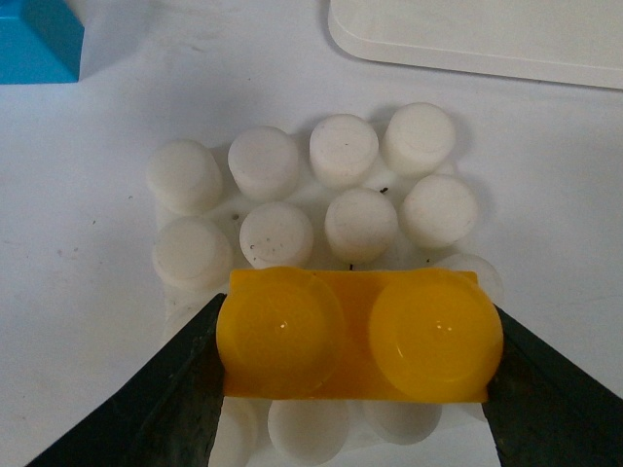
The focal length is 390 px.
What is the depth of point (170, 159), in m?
0.145
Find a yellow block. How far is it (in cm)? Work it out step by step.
Position in the image: (414, 336)
Edge pixels: (217, 334), (501, 336)
Size in the image = sqrt((501 - 217)^2 + (336 - 334)^2) = 284 px
True size ≈ 5.6 cm
Depth = focal length * true size / size in the image = 390 * 5.6 / 284 = 7.7 cm
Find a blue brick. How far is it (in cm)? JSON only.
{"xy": [42, 34], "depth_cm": 15.6}
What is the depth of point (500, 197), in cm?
17.7
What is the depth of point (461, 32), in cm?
18.0
